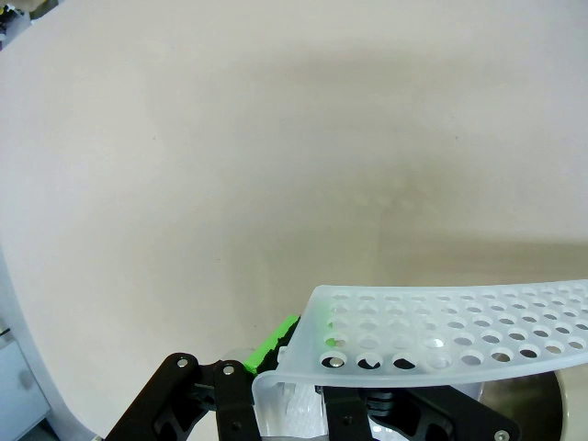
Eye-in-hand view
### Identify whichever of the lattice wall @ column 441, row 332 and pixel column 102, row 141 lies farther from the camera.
pixel column 102, row 141

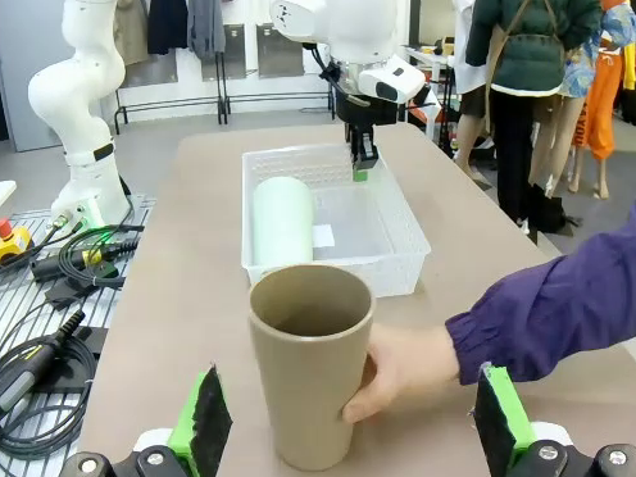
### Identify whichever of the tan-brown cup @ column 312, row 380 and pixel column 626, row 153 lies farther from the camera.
pixel column 626, row 153

